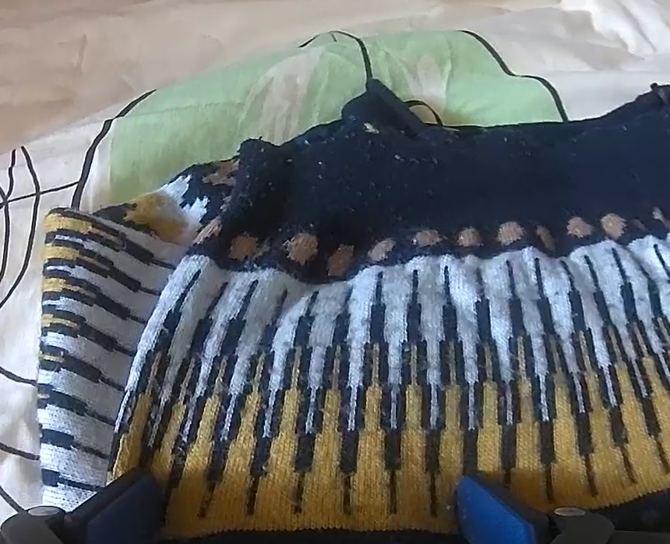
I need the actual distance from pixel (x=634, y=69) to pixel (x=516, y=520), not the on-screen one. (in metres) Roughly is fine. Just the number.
0.32
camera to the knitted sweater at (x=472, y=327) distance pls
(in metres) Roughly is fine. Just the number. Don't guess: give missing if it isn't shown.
0.17
